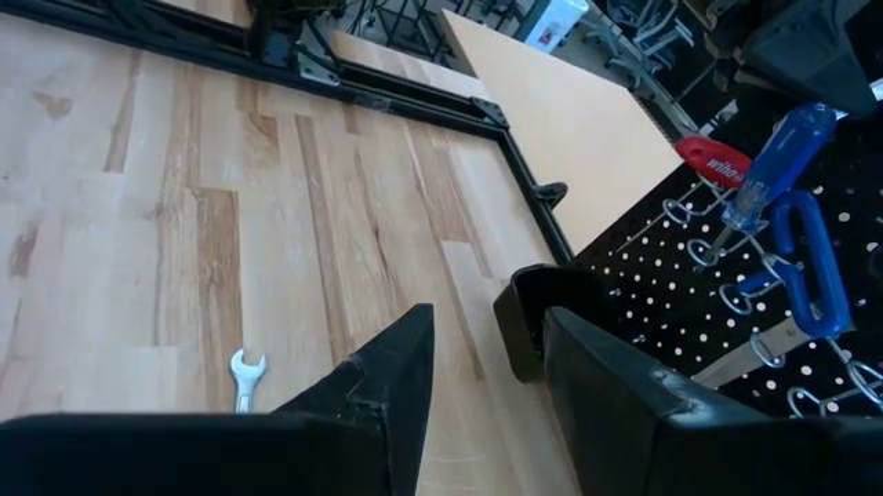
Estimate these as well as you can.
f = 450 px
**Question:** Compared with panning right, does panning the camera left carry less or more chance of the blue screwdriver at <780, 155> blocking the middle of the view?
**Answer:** Less

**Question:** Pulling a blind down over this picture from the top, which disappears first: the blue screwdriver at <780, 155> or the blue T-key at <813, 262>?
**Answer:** The blue screwdriver

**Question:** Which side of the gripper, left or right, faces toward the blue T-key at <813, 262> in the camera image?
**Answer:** Right

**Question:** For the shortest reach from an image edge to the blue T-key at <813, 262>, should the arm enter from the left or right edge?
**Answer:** Right

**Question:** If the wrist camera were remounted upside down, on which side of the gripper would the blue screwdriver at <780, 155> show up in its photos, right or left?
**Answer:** Left

